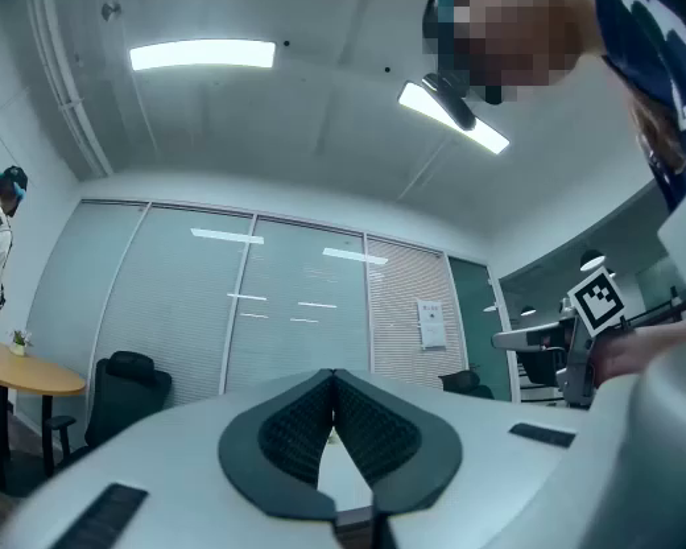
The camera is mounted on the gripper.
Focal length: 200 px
### Report the depth value at the spot at (417, 192). Reply in plain English.
I'd say 9 ft.

### How much more distant than the spot at (342, 353) is the spot at (384, 235)? Reply in plain English.
Roughly 2 ft.

### Which lies at a shorter distance from the camera: the spot at (251, 318) or the spot at (454, 164)? Reply in plain English.
The spot at (251, 318) is the nearer one.

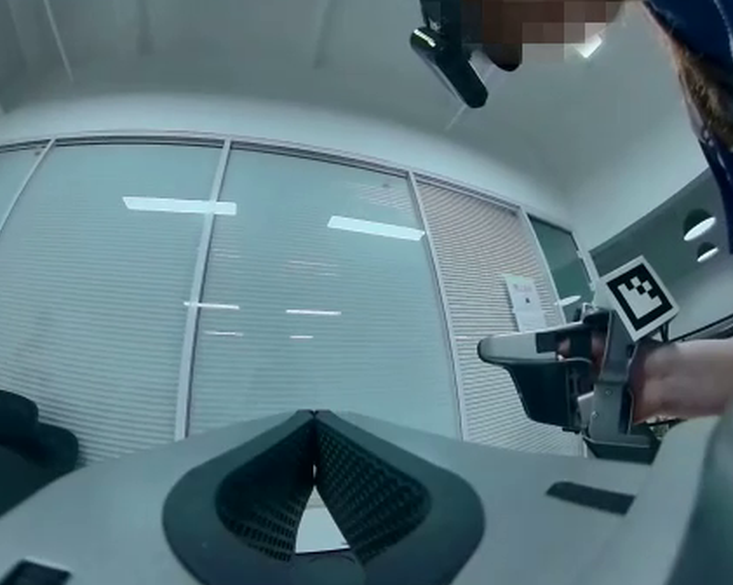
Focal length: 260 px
### Report the depth value at the spot at (155, 225). Reply in plain English.
I'd say 3 ft.

### How much more distant than the spot at (251, 361) is the spot at (556, 289)? Reply in plain English.
Roughly 3 ft.

### Which lies at a shorter distance from the camera: the spot at (192, 340) or the spot at (380, 206)? Reply in plain English.
The spot at (192, 340) is the nearer one.

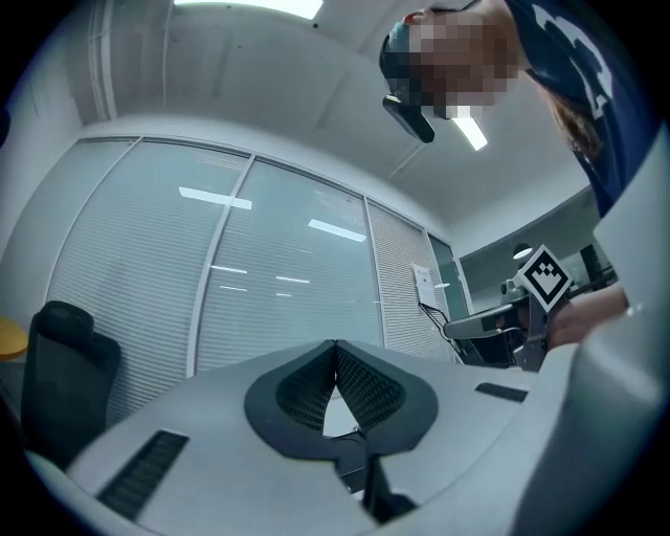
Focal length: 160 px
### Report the depth value at the spot at (296, 289). Reply in plain English.
I'd say 3 ft.

### How much more distant than the spot at (300, 257) is the spot at (386, 179)? Reply in plain English.
Roughly 4 ft.

### Which lies at a shorter distance from the camera: the spot at (275, 170) or the spot at (263, 305)? Reply in plain English.
The spot at (263, 305) is the nearer one.

